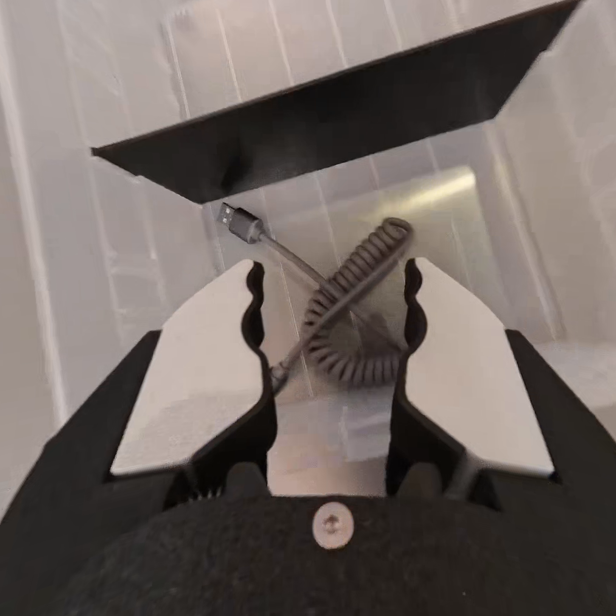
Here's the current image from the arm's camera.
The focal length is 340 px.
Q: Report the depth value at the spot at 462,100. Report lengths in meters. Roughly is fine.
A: 0.16
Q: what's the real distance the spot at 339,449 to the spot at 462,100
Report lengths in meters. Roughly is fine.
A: 0.17
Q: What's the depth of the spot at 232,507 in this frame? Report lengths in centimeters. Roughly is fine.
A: 5
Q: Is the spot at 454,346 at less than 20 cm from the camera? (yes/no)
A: yes
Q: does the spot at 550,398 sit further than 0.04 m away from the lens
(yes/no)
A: yes
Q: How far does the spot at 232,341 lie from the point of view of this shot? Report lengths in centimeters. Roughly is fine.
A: 9
